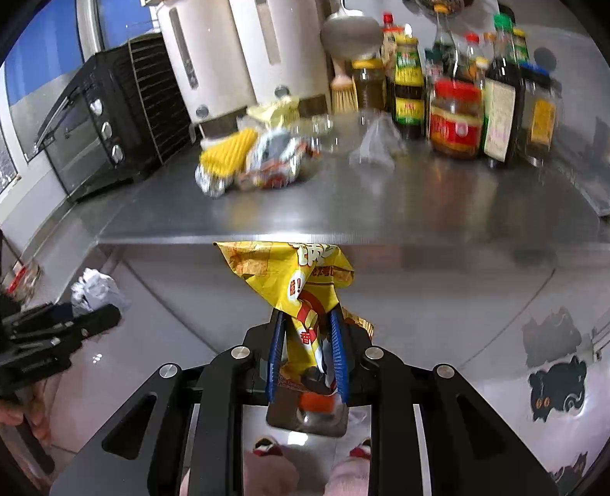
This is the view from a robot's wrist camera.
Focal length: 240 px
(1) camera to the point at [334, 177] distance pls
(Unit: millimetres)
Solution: Approximately 279 millimetres.
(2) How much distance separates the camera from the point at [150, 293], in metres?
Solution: Approximately 0.449 metres.
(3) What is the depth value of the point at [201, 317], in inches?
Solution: Approximately 18.8 inches.
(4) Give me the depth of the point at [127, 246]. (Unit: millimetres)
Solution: Approximately 274 millimetres.
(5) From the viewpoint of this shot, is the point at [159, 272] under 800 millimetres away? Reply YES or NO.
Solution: YES.
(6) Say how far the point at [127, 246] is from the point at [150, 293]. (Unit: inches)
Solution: Approximately 8.8 inches.
